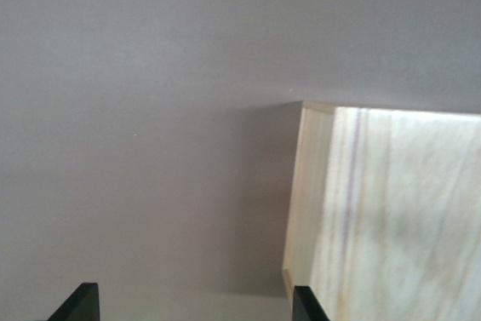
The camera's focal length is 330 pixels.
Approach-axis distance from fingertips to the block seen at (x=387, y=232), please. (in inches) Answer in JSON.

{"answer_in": 10.5}

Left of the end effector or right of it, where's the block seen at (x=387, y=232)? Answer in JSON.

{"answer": "right"}

